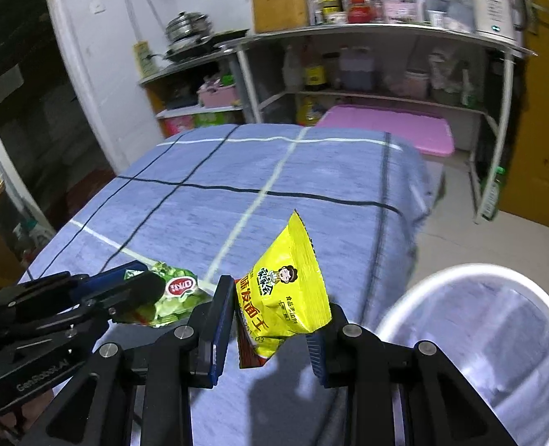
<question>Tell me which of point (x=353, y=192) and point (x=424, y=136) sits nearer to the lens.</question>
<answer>Point (x=353, y=192), it seems.</answer>
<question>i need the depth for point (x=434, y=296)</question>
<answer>Close to 0.200 metres.</answer>
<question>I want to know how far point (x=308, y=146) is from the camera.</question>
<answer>Close to 0.420 metres.</answer>
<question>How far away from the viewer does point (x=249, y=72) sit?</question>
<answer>Looks like 0.937 metres.</answer>
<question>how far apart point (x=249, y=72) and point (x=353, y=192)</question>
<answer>It comes to 0.884 metres.</answer>
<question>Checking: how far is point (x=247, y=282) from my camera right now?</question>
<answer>Point (x=247, y=282) sits about 0.107 metres away.</answer>
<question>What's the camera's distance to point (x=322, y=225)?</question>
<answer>Around 0.282 metres.</answer>
